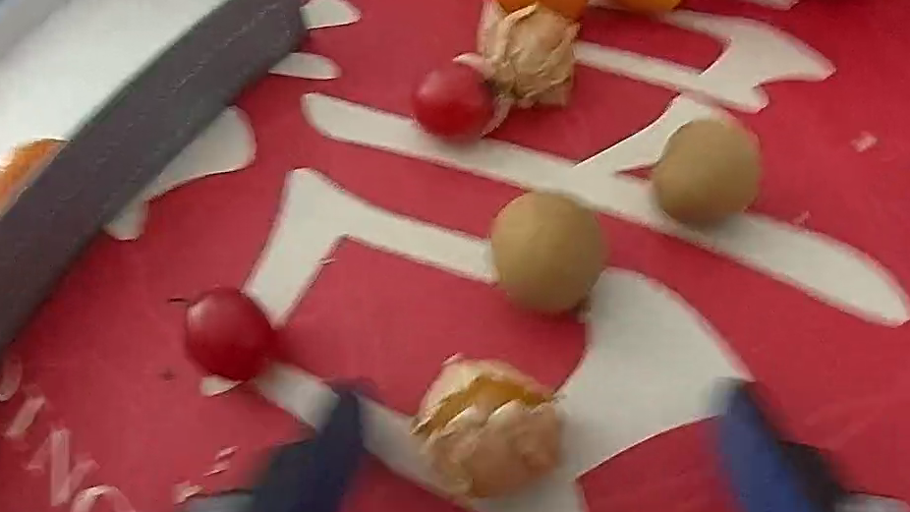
The real width of the tan fruit at (708, 172) is roughly 0.026 m.
The tan fruit at (708, 172) appears at a camera distance of 0.134 m.
